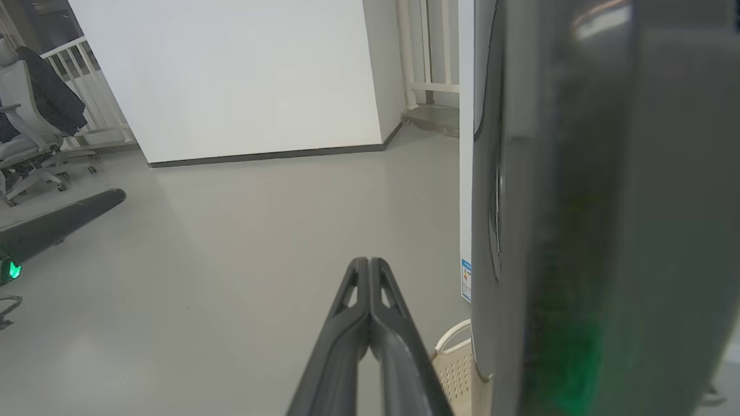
What's the distance to the spot at pixel column 136, row 303 from the camera position? I need it in millimetres. Reply in plain English. -> Approximately 804 mm.
Based on this photo, what's the distance between the spot at pixel column 292, row 275 and the spot at pixel column 320, row 211? I need it in millimetres. Reply in plain English. -> ~369 mm
Camera distance of the spot at pixel column 303, row 249? I need it in millimetres. Reply in plain English. -> The depth is 942 mm.
Checking: how far is the spot at pixel column 292, row 275 from my camera right now? I need it in millimetres. Reply in plain English. -> Somewhere near 831 mm.
What's the 3D distance the spot at pixel column 303, row 249 to the spot at pixel column 448, row 361? I need it in millimetres. Reply in plain English. -> Best guess: 580 mm.
Work out how far the spot at pixel column 320, row 211 is from the camera's viewpoint. I need it in millimetres. Reply in plain English. -> I'd say 1157 mm.
